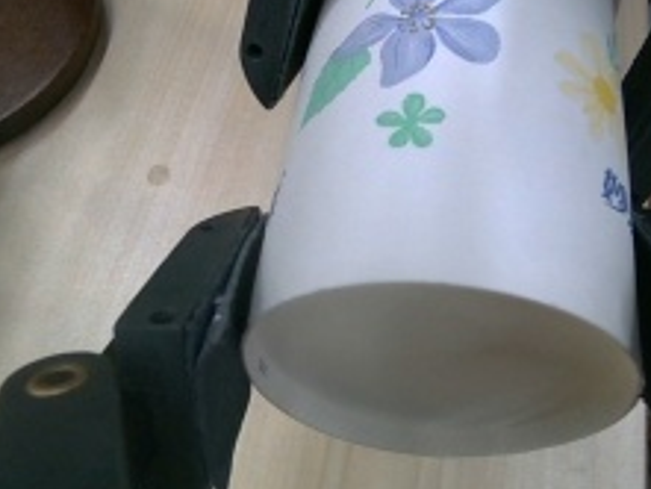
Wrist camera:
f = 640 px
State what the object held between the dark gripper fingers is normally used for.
Holding drinks
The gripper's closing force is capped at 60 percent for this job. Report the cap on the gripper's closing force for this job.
60 percent
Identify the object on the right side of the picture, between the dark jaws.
It is a white cup decorated with painted-style flowers.
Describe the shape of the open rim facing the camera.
Round, seen as an oval
Not the pixel distance, the real one: how far is the flowered paper cup at (446, 184) from the surface at (142, 331)? Reply in plain English.
Between the flowered paper cup at (446, 184) and the surface at (142, 331), the distance is 34 mm.
What depth does the camera see the flowered paper cup at (446, 184) at? Reply in plain English.
The flowered paper cup at (446, 184) is at a depth of 66 mm.
Depth ordering question: the surface at (434, 101) in front of the surface at (319, 434) relative to the camera? (yes/no)
yes
